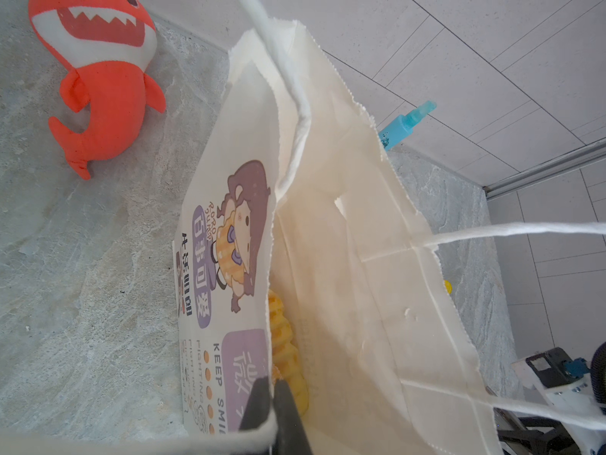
To line the gripper up with the red plush shark, it should move 178 millimetres left and 150 millimetres up.
Only counting the approach direction, the red plush shark is forward of the fingertip plane by 282 millimetres.
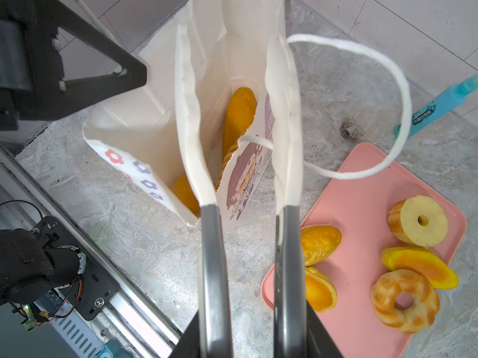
To line the gripper up with the blue bottle, it should move 328 millimetres right and 69 millimetres up.
Only counting the approach direction, the bag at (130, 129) is forward of the fingertip plane by 138 millimetres.
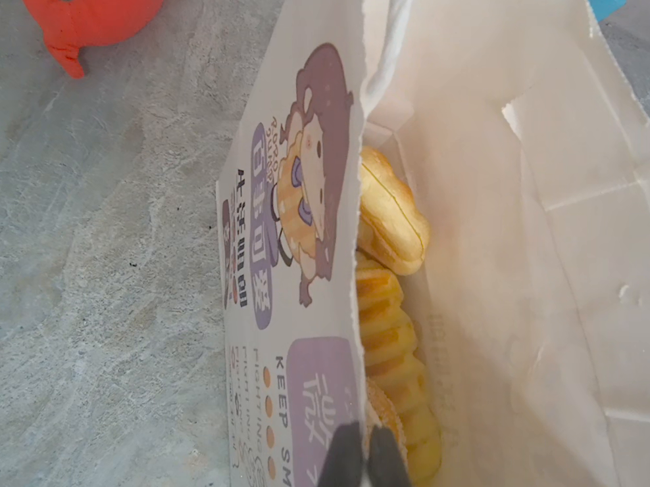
To line the gripper up with the paper bag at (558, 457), it should move 92 millimetres right and 101 millimetres down.
Only counting the approach direction, the paper bag is forward of the fingertip plane by 63 millimetres.
